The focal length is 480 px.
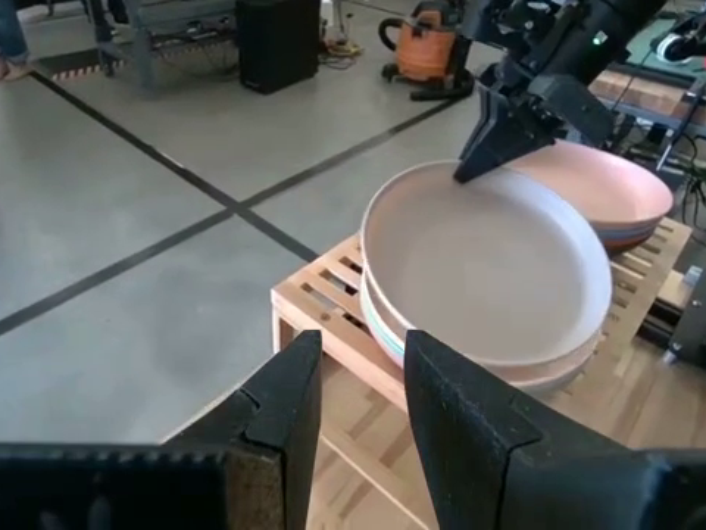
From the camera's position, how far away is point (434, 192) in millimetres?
404

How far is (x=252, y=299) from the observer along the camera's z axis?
1858mm

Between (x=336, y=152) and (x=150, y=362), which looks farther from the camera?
(x=336, y=152)

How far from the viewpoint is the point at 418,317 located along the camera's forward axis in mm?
337

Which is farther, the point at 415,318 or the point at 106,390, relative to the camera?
the point at 106,390

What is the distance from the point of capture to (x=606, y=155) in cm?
56.0

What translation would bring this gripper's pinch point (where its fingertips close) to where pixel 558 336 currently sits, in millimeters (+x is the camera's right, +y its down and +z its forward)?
(138, 29, 227)

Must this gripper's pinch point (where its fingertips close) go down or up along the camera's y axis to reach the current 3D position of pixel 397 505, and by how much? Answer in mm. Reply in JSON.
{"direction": "down", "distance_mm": 207}

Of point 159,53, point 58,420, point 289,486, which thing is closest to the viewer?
point 289,486

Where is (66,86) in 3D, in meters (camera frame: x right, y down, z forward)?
(-2.064, -1.290, 3.298)

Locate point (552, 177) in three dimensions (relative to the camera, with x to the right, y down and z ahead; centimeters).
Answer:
(22.1, -9.7, 54.2)

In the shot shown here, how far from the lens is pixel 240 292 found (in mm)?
1882

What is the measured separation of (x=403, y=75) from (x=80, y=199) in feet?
8.329

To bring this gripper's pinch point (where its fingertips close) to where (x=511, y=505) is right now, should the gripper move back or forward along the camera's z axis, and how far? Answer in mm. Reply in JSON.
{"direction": "back", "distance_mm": 49}

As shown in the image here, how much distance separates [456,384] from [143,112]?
3.451 m

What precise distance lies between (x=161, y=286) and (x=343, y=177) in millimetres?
1204

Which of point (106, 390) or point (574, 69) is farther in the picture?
point (106, 390)

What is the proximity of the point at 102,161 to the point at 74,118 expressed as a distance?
0.636 m

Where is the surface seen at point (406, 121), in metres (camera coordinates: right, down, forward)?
(0.359, -0.977, 3.275)

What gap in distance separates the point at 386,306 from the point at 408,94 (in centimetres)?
355.8

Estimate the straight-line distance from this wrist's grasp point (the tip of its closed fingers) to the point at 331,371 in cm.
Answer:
46.4

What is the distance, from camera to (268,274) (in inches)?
77.82

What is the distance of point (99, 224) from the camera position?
6.990 feet

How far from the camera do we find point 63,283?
1.827 metres

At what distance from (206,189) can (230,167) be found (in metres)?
0.258

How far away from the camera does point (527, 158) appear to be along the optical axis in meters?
0.559

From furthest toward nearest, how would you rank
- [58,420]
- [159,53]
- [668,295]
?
[159,53] → [58,420] → [668,295]
